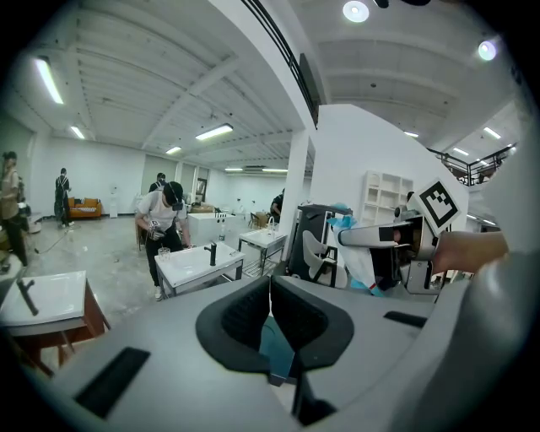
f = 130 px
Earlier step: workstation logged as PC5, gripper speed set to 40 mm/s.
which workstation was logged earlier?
The workstation logged earlier was PC5.
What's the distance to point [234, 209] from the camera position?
~6.42 m
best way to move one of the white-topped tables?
clear the top, lift from both ends
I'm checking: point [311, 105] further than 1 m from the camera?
yes
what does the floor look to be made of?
smooth concrete, by the look of it
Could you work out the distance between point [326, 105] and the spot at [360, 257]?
~4.30 m
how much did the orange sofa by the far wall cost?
can't tell from the photo
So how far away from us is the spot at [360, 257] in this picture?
~0.17 m
